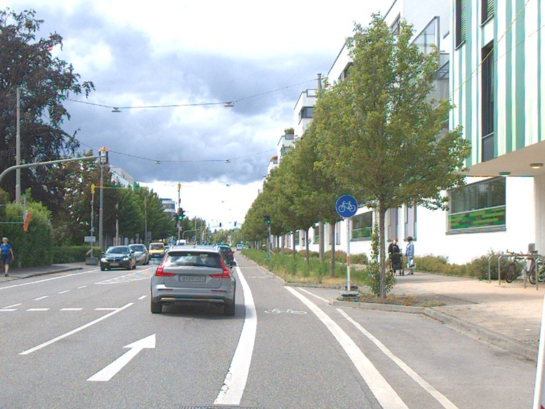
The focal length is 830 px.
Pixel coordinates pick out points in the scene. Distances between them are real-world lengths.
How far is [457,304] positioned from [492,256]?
37.5 feet

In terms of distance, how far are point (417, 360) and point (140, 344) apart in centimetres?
396

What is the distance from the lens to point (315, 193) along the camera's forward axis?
32054mm

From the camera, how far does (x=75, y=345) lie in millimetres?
11974

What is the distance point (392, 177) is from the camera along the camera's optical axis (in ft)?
72.5

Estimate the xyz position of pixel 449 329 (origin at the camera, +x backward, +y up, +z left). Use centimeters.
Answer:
(-1558, -219, -323)

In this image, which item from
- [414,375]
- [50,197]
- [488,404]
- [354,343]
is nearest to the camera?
[488,404]

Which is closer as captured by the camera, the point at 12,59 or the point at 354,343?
the point at 354,343

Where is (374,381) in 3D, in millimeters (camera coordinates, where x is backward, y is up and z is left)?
(-9301, -1863, -1125)

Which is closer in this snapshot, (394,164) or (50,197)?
(394,164)

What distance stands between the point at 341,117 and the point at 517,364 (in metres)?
12.3

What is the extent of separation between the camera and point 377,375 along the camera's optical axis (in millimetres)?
9759

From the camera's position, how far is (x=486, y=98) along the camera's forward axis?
25893 millimetres

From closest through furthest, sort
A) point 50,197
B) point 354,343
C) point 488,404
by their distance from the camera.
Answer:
point 488,404 → point 354,343 → point 50,197

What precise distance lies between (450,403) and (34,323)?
9.66 m

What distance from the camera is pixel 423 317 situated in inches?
725

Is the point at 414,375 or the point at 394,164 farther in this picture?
the point at 394,164

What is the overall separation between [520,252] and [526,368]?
57.9ft

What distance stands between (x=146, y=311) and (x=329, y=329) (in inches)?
191

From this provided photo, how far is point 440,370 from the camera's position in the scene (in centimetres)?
1027

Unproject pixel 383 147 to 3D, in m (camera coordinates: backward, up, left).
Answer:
(-21.50, 1.36, -2.78)

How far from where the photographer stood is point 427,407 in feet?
25.5

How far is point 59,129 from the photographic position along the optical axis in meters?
67.5
